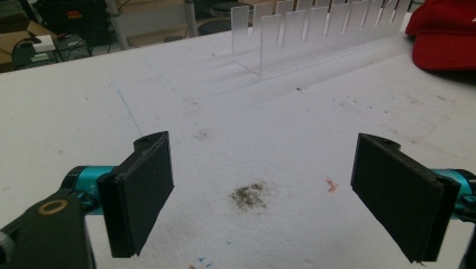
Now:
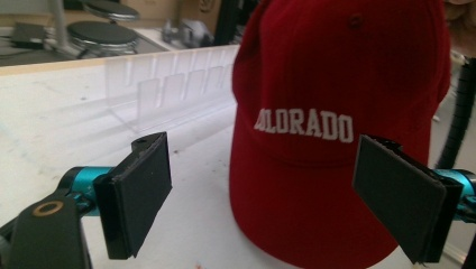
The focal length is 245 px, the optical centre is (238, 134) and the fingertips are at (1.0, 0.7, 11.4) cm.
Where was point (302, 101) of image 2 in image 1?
out of view
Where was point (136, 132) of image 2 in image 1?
[258, 75]
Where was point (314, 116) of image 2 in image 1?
out of view
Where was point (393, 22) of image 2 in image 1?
out of view
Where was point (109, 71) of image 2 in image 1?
[234, 27]
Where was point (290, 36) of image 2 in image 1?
out of view
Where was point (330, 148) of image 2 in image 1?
out of view
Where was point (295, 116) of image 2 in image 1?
out of view
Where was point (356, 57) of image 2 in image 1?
out of view
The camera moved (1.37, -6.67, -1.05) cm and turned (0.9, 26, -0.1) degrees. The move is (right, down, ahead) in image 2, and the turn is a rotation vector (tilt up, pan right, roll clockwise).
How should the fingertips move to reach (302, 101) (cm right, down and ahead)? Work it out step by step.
In image 1: out of view, so can't triangulate
Estimated depth ≈ 16.6 cm
Right of the camera = (x - centre x) · depth / focal length = (302 - 238) · 16.6 / 245 = 4.3 cm
Down from the camera = (y - centre y) · depth / focal length = (101 - 134) · 16.6 / 245 = -2.2 cm
Offset = (right, down, depth) - fingertips = (4.3, -2.2, 16.6) - (1.0, 0.7, 11.4) = (3.3, -2.9, 5.2) cm
Between the fingers? no
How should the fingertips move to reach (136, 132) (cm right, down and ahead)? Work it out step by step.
In image 1: (258, 75)
Lens distortion: small
With the camera's turn undone = (258, 75) rotated by (-0.9, -26, 0.1) degrees = (143, 75)
Parallax in y = 75 - 132 = -57 px
Pixels from centre = 75 - 134 = -59 px
Depth = (focal length · move down - pixels from centre · move ahead) / parallax = (245 · (-6.67) - (-59) · (-1.05)) / (-57) = (-1634.15 - 61.95) / (-57) = -1696.1 / (-57) = 29.8 cm
Right of the camera = (x - centre x) · depth / focal length = (136 - 238) · 29.8 / 245 = -12.4 cm
Down from the camera = (y - centre y) · depth / focal length = (132 - 134) · 29.8 / 245 = -0.2 cm
Offset = (right, down, depth) - fingertips = (-12.4, -0.2, 29.8) - (1.0, 0.7, 11.4) = (-13.4, -0.9, 18.4) cm
Between the fingers? no
